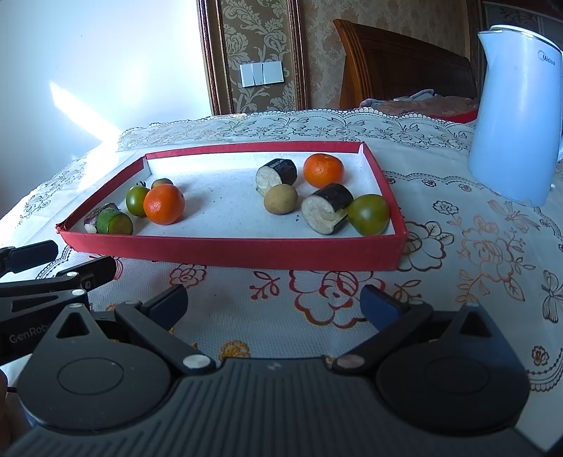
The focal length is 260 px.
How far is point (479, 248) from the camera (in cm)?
17.8
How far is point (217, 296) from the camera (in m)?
0.177
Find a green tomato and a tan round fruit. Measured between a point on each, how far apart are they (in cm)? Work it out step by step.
Green tomato: at (368, 211), depth ≈ 19.6 cm
Tan round fruit: at (280, 200), depth ≈ 23.4 cm
Offset across the image ≈ 6.9 cm
Depth offset = 23.4 - 19.6 = 3.8 cm
Distance = √(offset across the image² + depth offset²) = √(6.9² + 3.8²) = 7.9 cm
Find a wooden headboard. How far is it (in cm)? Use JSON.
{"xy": [386, 65], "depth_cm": 107.0}
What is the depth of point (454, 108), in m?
1.110
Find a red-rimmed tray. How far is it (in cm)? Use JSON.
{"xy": [225, 227], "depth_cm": 23.9}
